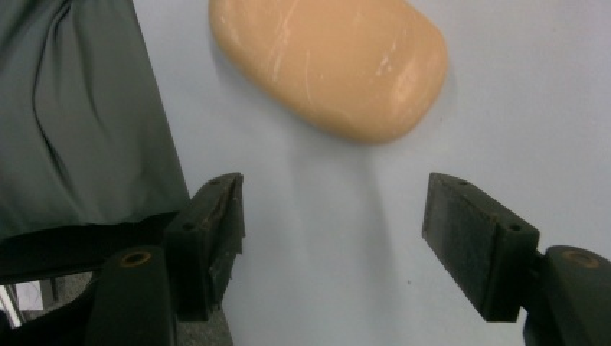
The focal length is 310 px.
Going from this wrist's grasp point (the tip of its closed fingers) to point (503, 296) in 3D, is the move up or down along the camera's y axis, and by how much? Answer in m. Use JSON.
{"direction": "down", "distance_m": 0.021}

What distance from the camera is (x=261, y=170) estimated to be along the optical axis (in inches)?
5.62

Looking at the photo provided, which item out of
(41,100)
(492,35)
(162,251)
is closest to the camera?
(162,251)

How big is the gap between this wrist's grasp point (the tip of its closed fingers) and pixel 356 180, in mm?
34

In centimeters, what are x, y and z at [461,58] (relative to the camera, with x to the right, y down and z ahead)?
(6.8, -4.9, 13.5)

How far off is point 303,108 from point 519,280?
0.083 metres

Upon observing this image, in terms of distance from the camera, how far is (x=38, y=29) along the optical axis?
0.197 m

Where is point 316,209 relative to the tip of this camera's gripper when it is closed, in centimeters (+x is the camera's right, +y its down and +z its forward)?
(-0.4, 1.1, 3.3)

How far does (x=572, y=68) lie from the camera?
0.135m

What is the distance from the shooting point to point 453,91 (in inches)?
5.40

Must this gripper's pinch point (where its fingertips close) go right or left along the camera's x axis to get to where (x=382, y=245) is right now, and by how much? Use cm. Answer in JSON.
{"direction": "right", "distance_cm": 2.8}

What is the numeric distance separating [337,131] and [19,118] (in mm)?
200

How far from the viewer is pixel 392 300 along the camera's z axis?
0.151 m

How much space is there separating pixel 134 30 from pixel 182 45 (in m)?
0.090

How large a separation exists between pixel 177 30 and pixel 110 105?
0.297 feet

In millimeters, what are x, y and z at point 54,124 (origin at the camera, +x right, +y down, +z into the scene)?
(-154, -30, 191)

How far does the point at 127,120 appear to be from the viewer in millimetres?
195

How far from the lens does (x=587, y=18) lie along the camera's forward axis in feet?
0.433

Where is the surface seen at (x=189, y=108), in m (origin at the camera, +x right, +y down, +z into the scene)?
(-0.051, -0.028, 0.138)

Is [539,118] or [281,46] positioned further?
[539,118]

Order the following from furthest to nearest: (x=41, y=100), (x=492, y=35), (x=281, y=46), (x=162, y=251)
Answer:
(x=41, y=100) > (x=492, y=35) > (x=281, y=46) > (x=162, y=251)

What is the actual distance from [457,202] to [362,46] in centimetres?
6.1

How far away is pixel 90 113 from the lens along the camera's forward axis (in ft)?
0.629

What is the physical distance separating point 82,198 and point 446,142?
0.232 m

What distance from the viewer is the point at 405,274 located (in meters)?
0.149

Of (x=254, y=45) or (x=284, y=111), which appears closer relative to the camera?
(x=254, y=45)

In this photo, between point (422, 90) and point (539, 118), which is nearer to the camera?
point (422, 90)
